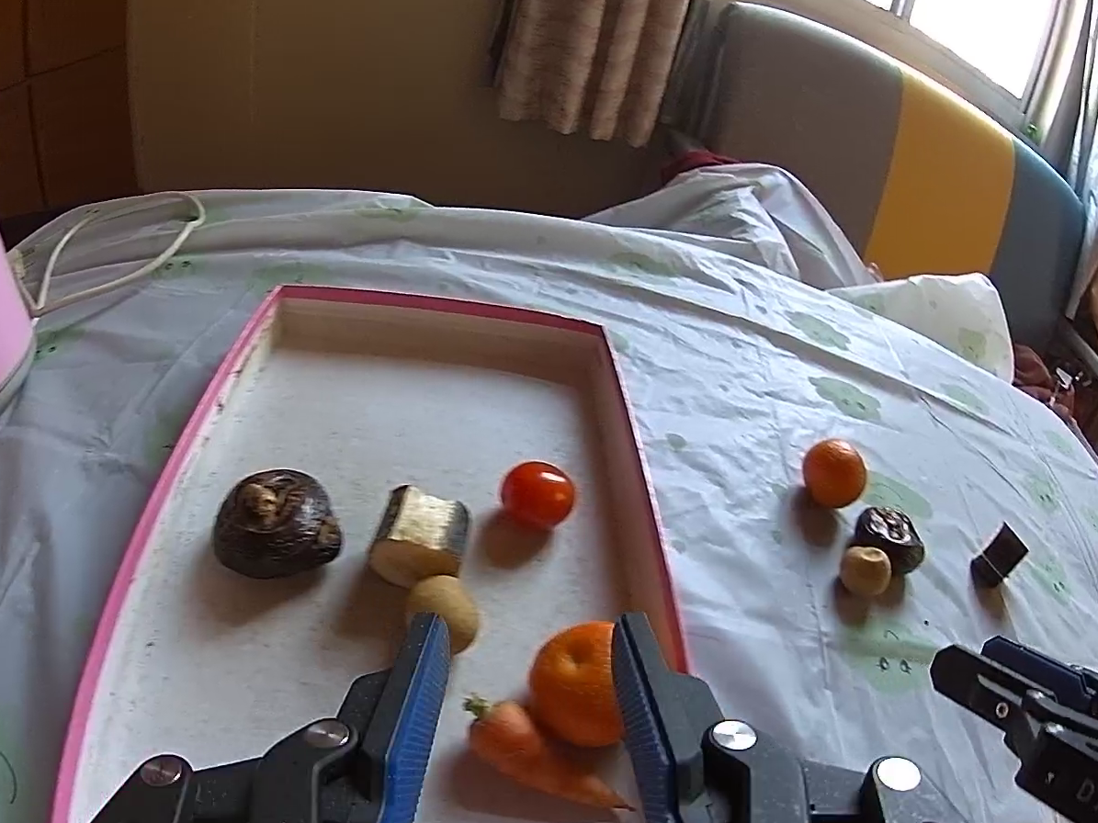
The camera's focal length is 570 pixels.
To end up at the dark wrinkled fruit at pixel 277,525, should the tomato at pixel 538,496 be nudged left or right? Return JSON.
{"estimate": "left"}
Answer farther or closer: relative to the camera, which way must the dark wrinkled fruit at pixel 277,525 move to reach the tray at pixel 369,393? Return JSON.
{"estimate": "farther"}
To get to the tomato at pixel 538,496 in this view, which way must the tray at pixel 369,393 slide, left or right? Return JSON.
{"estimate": "right"}
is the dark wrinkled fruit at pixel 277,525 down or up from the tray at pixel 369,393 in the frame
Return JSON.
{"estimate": "down"}
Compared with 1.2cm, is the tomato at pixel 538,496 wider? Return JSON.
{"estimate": true}
